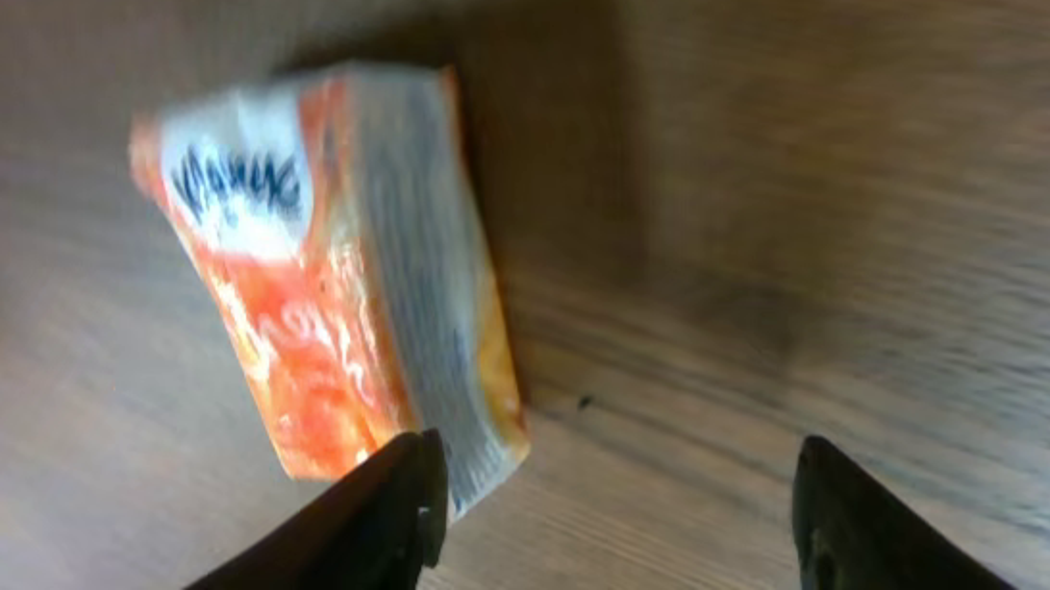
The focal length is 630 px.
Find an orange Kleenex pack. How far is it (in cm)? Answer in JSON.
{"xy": [302, 175], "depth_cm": 9.2}
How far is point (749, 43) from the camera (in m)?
0.09
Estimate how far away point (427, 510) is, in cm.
9.6
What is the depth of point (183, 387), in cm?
17.3
